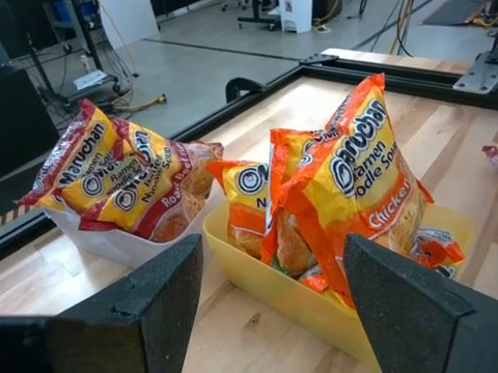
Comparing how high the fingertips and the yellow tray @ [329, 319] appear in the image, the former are higher.
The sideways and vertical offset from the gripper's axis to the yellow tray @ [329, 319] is 5 cm right and 11 cm down.
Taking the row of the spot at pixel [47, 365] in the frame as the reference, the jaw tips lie above it.
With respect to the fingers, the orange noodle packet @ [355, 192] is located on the right.
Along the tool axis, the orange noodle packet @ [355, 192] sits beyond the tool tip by 9 cm.
